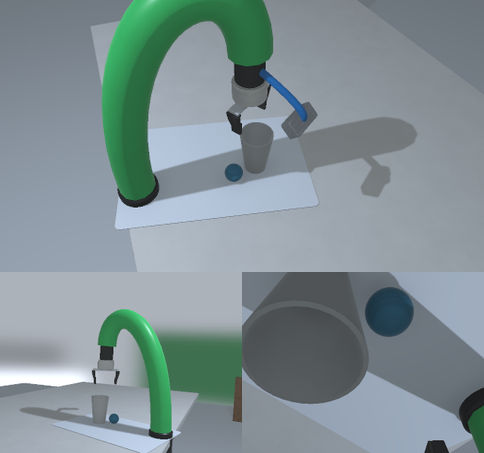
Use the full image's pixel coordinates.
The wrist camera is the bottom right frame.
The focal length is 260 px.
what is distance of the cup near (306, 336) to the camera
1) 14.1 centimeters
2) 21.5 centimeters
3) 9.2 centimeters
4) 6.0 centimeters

2

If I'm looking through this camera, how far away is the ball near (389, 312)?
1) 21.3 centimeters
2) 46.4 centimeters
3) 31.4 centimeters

1

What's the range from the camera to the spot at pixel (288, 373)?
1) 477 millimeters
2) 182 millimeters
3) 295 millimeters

2

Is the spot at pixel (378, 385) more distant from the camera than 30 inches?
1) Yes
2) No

2

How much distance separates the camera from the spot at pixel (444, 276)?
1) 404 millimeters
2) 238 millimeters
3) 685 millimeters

2

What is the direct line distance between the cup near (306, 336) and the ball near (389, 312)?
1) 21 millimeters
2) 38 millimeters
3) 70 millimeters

3

